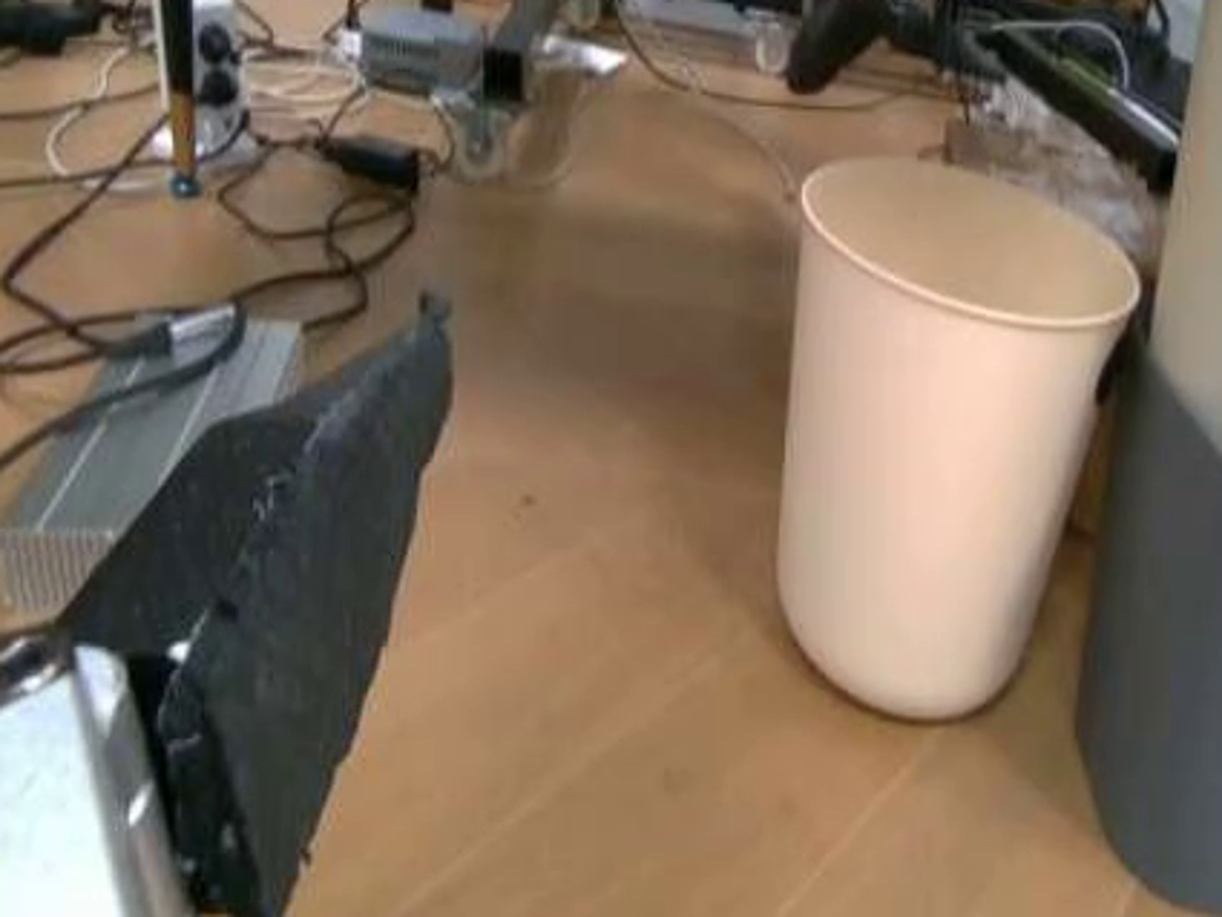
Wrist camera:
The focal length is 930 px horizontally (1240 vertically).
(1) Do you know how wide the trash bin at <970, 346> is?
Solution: about 0.188 meters
